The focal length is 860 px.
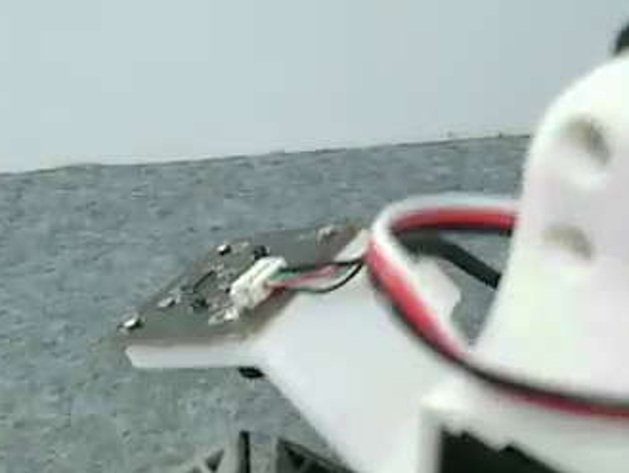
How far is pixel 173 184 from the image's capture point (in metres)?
0.520

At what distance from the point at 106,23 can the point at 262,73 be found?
0.092 metres

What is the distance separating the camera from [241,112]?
540 mm

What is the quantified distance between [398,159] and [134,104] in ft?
0.537

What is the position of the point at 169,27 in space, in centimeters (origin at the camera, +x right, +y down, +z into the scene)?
(-8.2, -11.8, 50.7)

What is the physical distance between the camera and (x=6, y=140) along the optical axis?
1.818ft

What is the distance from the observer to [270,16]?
1.646ft

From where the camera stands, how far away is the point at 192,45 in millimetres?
513

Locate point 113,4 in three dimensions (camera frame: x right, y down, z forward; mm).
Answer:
(-111, -128, 499)

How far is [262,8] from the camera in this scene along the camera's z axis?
499 millimetres

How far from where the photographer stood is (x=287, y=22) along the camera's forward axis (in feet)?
1.651

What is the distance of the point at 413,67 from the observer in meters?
0.517

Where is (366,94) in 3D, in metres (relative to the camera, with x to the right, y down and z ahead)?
(0.031, -0.085, 0.530)

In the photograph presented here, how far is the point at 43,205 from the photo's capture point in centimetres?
51.4
